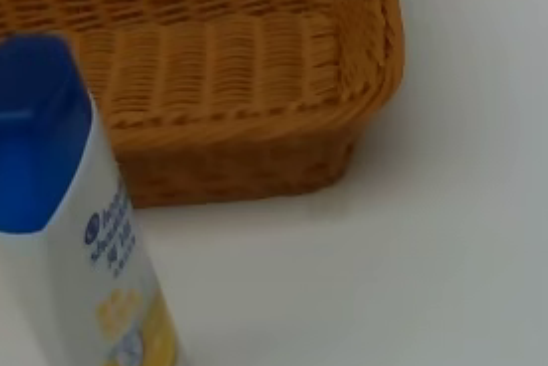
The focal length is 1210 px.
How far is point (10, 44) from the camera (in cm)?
38.5
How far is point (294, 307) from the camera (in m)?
0.530
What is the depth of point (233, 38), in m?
0.673
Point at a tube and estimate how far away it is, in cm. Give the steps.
Position in the image: (80, 251)
Edges: (6, 276), (135, 229)
Size in pixels = sqrt((135 - 6)^2 + (276 - 229)^2) = 137 px
True size ≈ 4.6 cm
Distance = focal length * true size / size in pixels = 1210 * 4.6 / 137 = 40.6 cm
